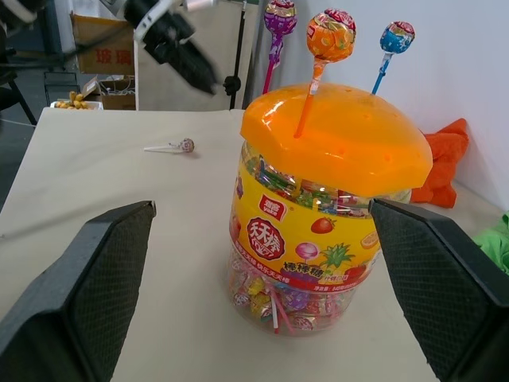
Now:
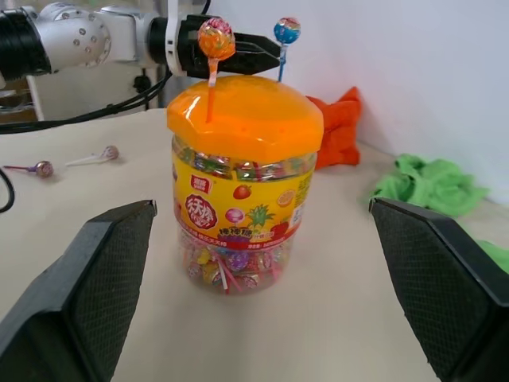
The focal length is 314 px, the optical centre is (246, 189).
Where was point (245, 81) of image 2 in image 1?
[347, 93]
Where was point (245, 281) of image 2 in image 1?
[299, 322]
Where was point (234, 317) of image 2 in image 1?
[277, 361]
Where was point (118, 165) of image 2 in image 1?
[190, 158]
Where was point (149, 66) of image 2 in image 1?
[243, 63]
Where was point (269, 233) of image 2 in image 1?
[342, 276]
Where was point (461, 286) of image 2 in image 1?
on the gripper
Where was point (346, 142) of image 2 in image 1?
[441, 180]
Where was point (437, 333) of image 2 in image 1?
on the gripper
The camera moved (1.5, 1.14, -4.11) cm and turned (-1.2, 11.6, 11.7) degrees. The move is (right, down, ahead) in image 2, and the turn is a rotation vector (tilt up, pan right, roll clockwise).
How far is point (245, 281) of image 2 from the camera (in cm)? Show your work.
Match in image 1: (299, 322)
Lens distortion: small
Corrected for the turn = (299, 322) rotated by (1.2, -11.6, -11.7) degrees = (260, 305)
Shift in y = 305 - 281 = 24 px
Pixels from centre = 305 - 189 = 116 px
Depth = (focal length * move down - pixels from centre * move ahead) / shift = (314 * 1.14 - 116 * (-4.11)) / 24 = (357.96 - (-476.76)) / 24 = 834.72 / 24 = 34.8 cm
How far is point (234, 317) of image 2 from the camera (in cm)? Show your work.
Match in image 1: (277, 361)
Lens distortion: small
Corrected for the turn = (277, 361) rotated by (1.2, -11.6, -11.7) degrees = (247, 348)
Shift in y = 348 - 317 = 31 px
Pixels from centre = 348 - 189 = 159 px
Depth = (focal length * move down - pixels from centre * move ahead) / shift = (314 * 1.14 - 159 * (-4.11)) / 31 = (357.96 - (-653.49)) / 31 = 1011.45 / 31 = 32.6 cm
